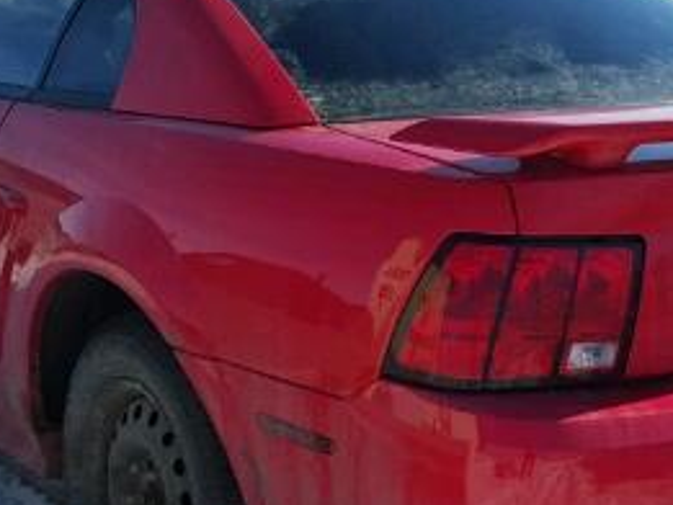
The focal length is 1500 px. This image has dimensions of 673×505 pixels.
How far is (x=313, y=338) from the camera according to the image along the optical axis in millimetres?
2473

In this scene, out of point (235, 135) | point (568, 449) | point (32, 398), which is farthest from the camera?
point (32, 398)

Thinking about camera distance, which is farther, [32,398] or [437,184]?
[32,398]

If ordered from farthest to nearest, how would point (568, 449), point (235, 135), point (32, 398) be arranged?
point (32, 398) → point (235, 135) → point (568, 449)

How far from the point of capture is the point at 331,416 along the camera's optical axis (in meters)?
2.45

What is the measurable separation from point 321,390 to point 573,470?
449 millimetres

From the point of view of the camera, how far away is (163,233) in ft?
9.24

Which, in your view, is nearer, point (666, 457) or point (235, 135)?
point (666, 457)

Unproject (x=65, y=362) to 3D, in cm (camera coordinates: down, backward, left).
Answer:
(24, -335, 60)

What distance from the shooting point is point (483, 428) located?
2272mm

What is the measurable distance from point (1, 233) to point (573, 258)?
4.99 ft

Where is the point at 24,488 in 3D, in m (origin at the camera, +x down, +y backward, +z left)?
(0.60, -3.88, 0.79)

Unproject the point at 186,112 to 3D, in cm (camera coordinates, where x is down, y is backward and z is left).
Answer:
(-28, -294, 29)

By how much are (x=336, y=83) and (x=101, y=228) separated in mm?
543

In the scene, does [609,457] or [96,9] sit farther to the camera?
[96,9]

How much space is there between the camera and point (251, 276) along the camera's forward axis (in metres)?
2.61

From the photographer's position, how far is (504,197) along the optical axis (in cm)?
233

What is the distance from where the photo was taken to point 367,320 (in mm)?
2395

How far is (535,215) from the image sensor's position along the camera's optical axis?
232 cm

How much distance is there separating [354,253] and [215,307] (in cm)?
35

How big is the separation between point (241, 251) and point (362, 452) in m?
0.45

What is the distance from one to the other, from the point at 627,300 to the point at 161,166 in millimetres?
982

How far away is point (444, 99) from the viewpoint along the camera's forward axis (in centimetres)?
296
